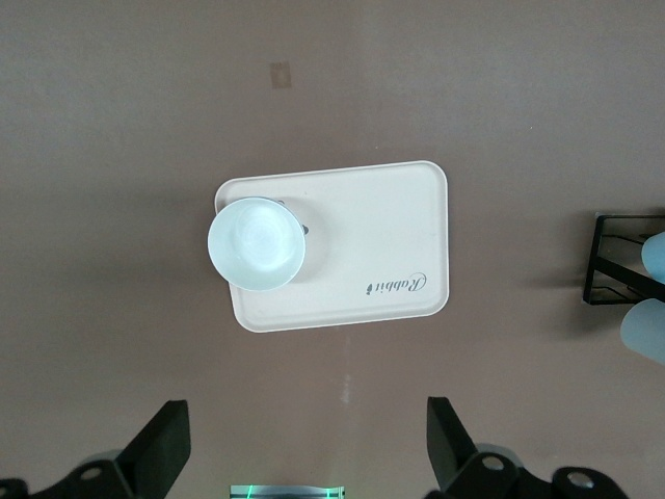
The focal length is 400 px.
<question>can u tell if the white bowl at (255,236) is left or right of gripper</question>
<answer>left</answer>
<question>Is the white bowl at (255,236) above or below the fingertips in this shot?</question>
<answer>above</answer>
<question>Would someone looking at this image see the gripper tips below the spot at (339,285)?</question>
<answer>yes</answer>
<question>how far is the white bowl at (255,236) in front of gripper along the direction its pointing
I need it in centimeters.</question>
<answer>37.5 centimeters</answer>
